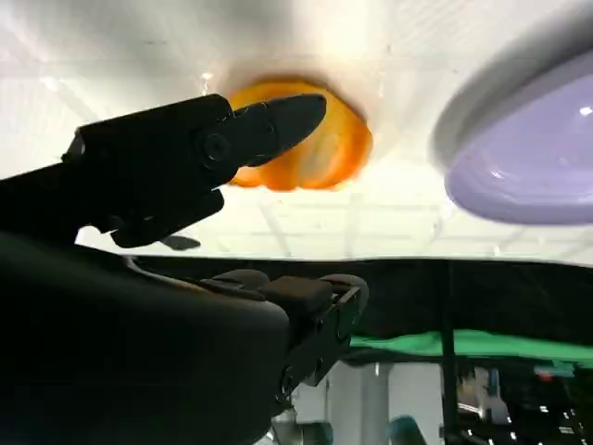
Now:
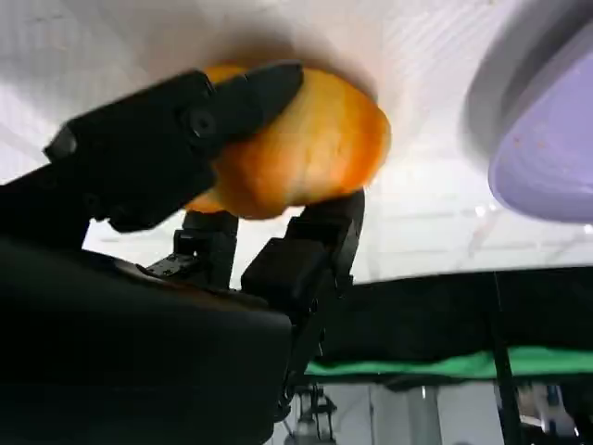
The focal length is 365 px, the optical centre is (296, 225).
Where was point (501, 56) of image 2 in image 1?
[461, 100]
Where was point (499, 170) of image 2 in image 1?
[454, 179]
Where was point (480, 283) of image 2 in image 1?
[437, 271]
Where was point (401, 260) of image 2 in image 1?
[371, 244]
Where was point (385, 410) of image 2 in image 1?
[341, 385]
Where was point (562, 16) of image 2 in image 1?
[501, 82]
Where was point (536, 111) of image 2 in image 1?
[484, 140]
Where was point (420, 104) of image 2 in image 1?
[401, 125]
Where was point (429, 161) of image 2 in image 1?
[403, 166]
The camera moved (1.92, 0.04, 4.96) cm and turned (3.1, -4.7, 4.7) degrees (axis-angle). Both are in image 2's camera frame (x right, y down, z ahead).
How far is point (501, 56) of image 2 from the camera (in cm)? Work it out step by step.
In image 1: (461, 100)
Lens distortion: small
Without the rotation = (461, 100) rotated by (-3.1, 4.7, -4.7) degrees = (485, 103)
Shift in y = 103 - 56 = 47 px
Pixels from centre = 103 - 225 = -122 px
Depth = (focal length * move down - pixels from centre * move ahead) / shift = (365 * 0.04 - (-122) * 4.96) / 47 = (14.6 - (-605.12)) / 47 = 619.72 / 47 = 13.2 cm
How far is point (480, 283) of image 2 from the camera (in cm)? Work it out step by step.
In image 1: (437, 271)
Lens distortion: small
Without the rotation = (437, 271) rotated by (-3.1, 4.7, -4.7) degrees = (478, 280)
Shift in y = 280 - 283 = -3 px, too small to triangulate
Depth by eye ≈ 71.4 cm
